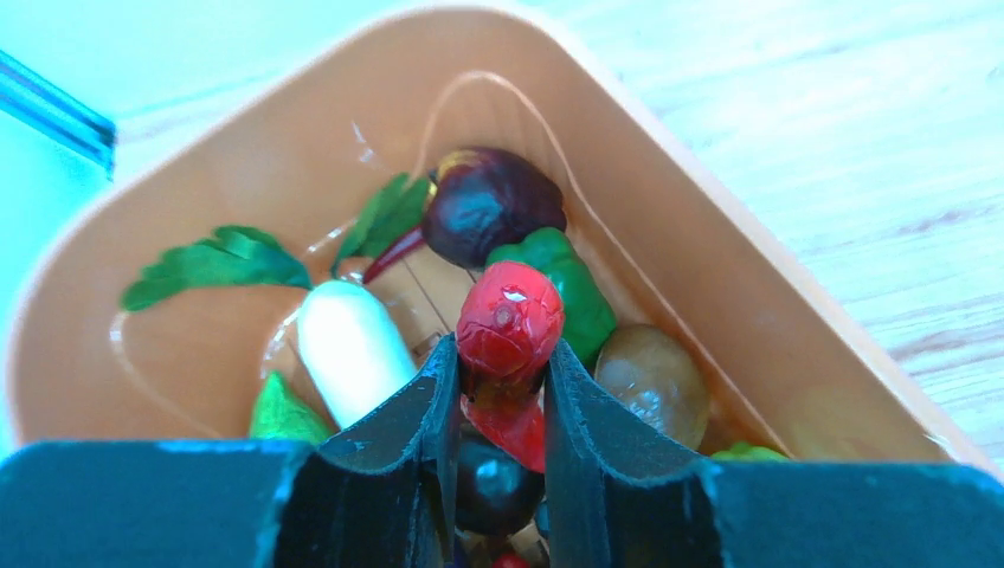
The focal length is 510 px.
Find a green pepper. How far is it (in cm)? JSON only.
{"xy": [545, 251], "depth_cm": 25.1}
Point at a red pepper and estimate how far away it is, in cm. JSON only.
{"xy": [510, 324], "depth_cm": 11.6}
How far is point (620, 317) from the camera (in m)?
0.312
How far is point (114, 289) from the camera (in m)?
0.248
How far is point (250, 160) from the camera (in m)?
0.249
